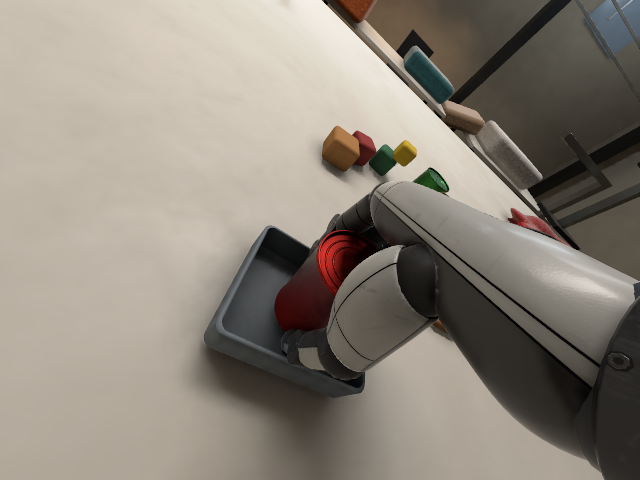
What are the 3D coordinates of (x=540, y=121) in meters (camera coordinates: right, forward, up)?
(4.689, 5.087, 2.520)

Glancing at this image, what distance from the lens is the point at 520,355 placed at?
2.49 inches

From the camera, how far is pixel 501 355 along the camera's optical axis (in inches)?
2.65

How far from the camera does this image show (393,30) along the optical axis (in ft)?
15.09

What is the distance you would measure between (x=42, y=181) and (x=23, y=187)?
1.2 centimetres

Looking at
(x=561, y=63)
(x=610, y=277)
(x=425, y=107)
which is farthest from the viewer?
(x=561, y=63)

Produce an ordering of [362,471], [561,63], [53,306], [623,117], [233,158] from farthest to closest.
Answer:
[623,117] → [561,63] → [233,158] → [362,471] → [53,306]

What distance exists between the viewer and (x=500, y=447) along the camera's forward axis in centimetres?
33.3

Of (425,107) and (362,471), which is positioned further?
(425,107)

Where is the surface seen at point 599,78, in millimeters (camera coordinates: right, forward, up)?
(5195, 4446, 3002)

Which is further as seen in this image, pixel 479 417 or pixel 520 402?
pixel 479 417

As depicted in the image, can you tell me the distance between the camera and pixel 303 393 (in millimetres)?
221

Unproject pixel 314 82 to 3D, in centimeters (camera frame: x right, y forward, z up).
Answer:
(-1.5, 63.8, 42.0)

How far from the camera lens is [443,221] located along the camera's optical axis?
99 millimetres

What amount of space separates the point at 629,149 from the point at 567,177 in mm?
981

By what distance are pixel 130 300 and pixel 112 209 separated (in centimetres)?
8.5

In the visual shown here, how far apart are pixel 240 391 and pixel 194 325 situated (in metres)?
0.07

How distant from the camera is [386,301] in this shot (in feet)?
0.33

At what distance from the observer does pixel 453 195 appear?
84.8 centimetres

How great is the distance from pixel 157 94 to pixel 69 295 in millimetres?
266

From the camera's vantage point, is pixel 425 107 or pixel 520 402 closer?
pixel 520 402

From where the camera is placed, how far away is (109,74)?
0.28 metres

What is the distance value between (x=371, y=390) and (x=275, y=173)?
307mm
